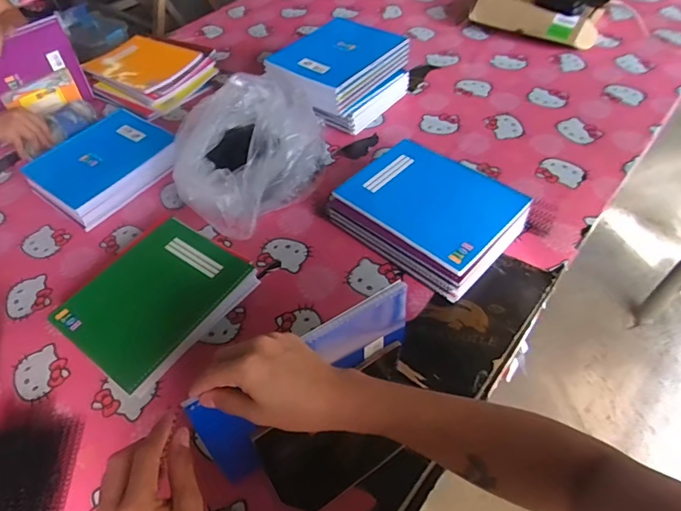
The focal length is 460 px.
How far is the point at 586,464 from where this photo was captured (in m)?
0.374

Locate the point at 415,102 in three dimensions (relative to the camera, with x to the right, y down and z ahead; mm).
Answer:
(172, -365, 1096)

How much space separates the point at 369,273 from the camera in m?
0.758

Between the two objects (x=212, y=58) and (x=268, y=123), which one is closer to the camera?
(x=268, y=123)

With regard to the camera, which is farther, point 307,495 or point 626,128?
point 626,128

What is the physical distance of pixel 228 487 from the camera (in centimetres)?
55.1

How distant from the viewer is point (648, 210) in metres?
2.309

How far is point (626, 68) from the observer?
1.182 metres

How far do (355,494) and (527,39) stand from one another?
1.197 meters

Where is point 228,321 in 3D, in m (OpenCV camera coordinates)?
(-0.177, 0.102, 0.698)

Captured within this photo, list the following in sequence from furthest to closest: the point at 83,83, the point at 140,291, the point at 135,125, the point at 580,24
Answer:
the point at 580,24 > the point at 83,83 > the point at 135,125 > the point at 140,291

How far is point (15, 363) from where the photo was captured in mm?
651

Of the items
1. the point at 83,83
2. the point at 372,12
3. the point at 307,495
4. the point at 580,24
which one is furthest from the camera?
the point at 372,12

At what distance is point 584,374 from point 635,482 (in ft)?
4.936

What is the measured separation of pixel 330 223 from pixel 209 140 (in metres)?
0.264

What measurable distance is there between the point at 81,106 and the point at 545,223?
101.9cm

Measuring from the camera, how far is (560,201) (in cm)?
88.3

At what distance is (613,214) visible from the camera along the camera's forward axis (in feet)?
7.139

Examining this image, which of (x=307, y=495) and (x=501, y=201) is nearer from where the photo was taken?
(x=307, y=495)

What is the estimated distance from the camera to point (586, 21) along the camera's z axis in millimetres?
1178

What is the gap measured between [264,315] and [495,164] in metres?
0.544

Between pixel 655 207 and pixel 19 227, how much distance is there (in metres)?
2.551

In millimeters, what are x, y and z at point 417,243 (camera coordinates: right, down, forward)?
(114, -19, 713)
